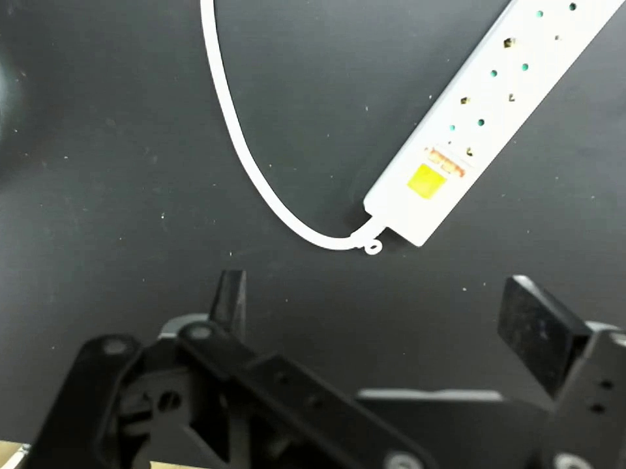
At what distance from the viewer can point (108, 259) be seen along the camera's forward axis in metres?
0.414

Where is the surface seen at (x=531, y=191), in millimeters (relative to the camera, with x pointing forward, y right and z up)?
(361, 159, 32)

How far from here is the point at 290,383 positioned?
91 millimetres

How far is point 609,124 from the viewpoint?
34.3 cm

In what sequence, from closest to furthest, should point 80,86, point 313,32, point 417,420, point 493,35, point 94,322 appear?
point 417,420, point 493,35, point 313,32, point 80,86, point 94,322

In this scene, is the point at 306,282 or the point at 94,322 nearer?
the point at 306,282

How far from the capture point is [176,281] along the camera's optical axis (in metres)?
0.412

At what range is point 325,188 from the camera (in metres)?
0.376

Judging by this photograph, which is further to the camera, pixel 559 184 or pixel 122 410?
pixel 559 184

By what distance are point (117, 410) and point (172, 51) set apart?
0.329 m

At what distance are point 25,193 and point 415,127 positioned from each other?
1.091ft

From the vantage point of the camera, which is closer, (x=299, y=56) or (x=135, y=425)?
(x=135, y=425)

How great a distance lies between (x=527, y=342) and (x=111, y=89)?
1.151ft

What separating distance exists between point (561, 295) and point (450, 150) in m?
0.150

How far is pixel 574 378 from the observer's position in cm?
9.6

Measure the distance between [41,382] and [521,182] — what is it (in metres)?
0.469

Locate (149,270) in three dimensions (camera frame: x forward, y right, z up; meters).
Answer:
(0.412, -0.144, -0.032)

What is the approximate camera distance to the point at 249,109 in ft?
1.198

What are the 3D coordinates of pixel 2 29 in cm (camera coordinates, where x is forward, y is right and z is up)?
(36.9, -24.7, 16.4)

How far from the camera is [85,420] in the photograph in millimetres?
84

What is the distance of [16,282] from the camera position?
1.412ft

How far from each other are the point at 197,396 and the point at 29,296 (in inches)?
15.64

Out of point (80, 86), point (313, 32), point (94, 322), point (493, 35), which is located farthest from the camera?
point (94, 322)
